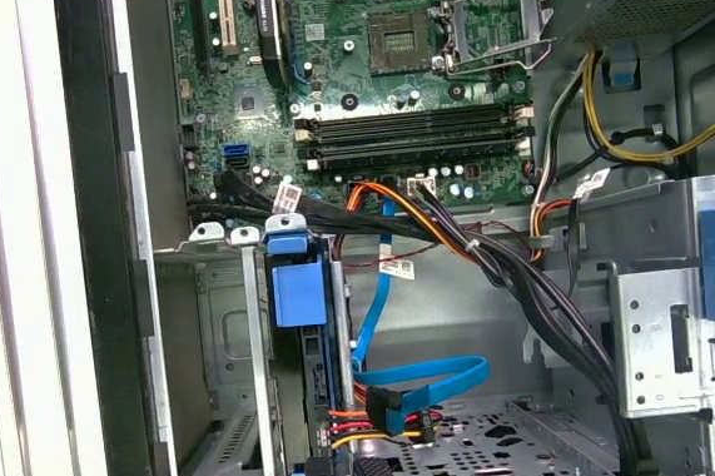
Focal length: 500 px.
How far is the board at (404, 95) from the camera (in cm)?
34.9
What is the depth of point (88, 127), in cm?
19.6
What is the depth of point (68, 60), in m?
0.195
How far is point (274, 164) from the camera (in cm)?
35.1
